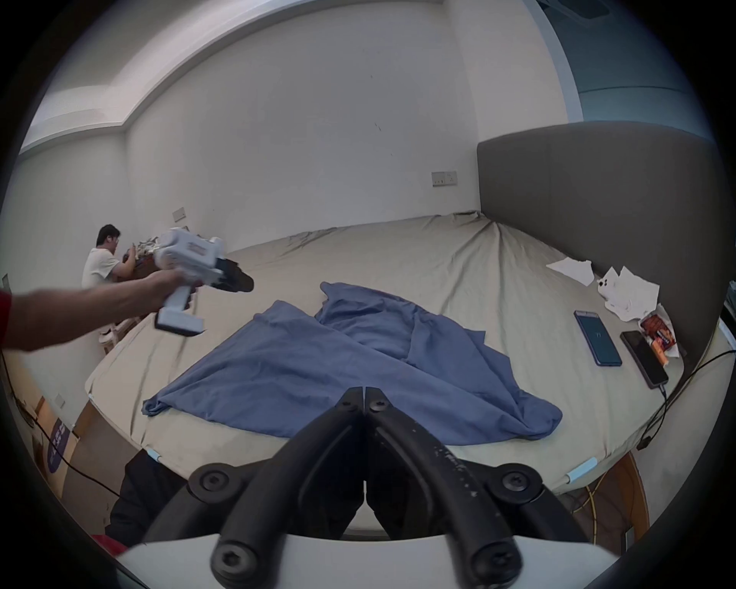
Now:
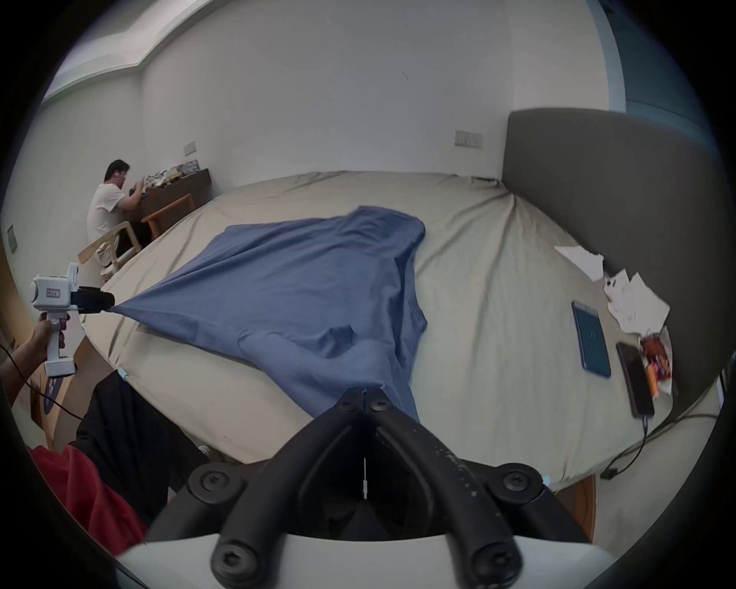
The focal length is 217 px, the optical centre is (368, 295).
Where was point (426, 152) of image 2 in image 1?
[407, 198]
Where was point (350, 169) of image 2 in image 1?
[338, 225]
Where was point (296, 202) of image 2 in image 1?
[297, 265]
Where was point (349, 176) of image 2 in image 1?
[340, 232]
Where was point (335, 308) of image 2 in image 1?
[376, 367]
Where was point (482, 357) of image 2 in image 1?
[514, 381]
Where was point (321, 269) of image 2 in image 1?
[348, 332]
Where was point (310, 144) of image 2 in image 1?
[297, 205]
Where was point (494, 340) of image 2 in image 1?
[519, 364]
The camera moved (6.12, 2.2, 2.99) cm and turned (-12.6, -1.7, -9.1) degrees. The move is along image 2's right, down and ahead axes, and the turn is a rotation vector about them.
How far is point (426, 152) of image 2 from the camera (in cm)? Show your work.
Match in image 1: (407, 198)
Lens distortion: too large to triangulate
Estimated depth ≈ 114.3 cm
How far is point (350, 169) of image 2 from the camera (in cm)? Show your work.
Match in image 1: (338, 225)
Lens distortion: too large to triangulate
Estimated depth ≈ 129.1 cm
